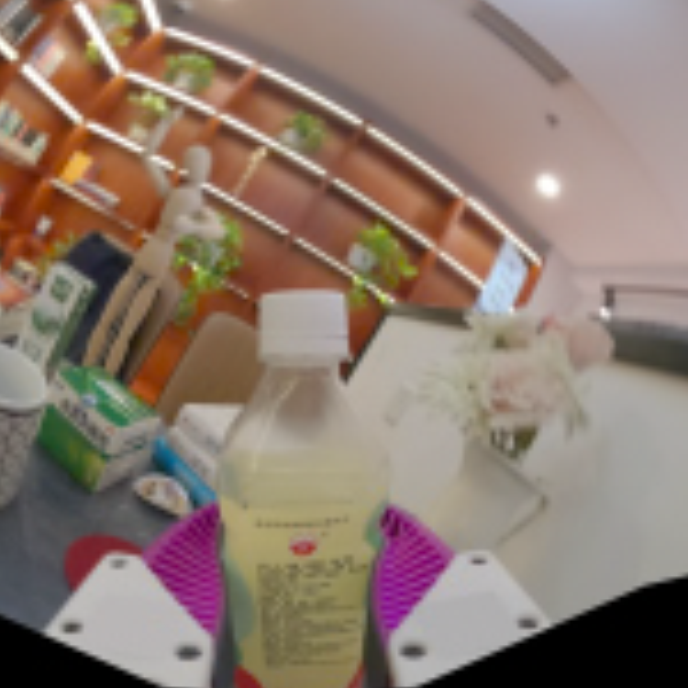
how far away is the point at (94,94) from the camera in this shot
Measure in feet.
6.3 feet
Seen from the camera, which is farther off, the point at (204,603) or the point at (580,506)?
The point at (580,506)
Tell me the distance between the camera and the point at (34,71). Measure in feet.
4.0 feet
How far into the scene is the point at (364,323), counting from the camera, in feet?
8.6 feet
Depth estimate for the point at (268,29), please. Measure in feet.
6.3 feet
